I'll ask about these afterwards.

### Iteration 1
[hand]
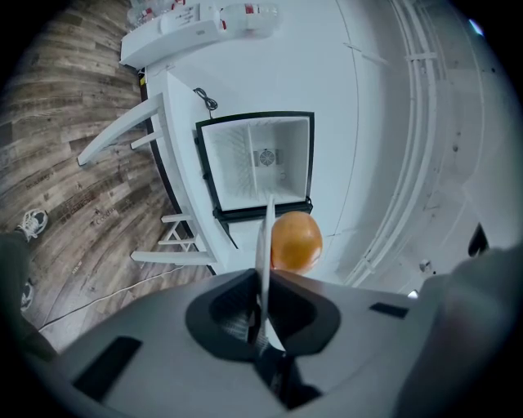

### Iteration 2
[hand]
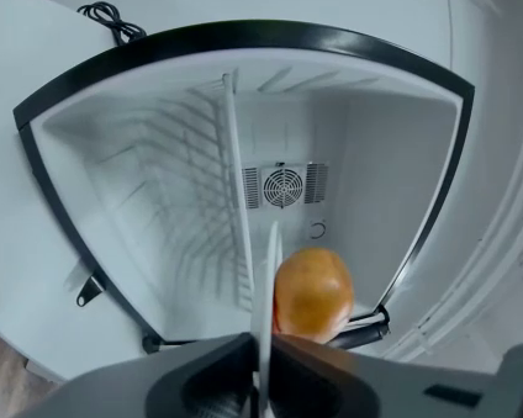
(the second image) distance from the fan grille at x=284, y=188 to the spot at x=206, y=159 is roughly 16.0 cm
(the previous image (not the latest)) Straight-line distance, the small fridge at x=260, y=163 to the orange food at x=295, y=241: 61.3 cm.

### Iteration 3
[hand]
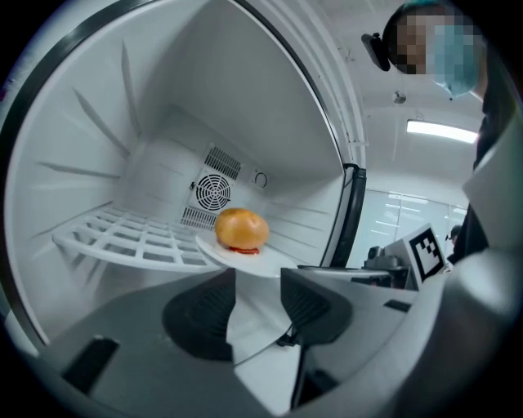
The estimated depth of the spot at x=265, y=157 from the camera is 30.5 cm.
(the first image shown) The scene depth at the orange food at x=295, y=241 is 14.6 cm.
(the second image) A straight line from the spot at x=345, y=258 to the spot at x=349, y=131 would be 26.5 cm long.
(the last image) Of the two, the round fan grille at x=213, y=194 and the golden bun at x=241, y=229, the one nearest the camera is the golden bun.
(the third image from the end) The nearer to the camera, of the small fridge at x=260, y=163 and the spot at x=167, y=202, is the small fridge at x=260, y=163.
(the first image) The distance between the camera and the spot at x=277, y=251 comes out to 14.8 cm.
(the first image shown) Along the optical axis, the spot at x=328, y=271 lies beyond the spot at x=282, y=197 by 189.5 cm.
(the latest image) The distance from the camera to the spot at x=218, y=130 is 23.8 cm.
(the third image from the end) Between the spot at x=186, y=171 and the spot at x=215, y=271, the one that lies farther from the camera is the spot at x=215, y=271.
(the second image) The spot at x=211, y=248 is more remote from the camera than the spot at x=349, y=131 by 9.4 cm.
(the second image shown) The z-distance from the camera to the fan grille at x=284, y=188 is 37.9 cm.
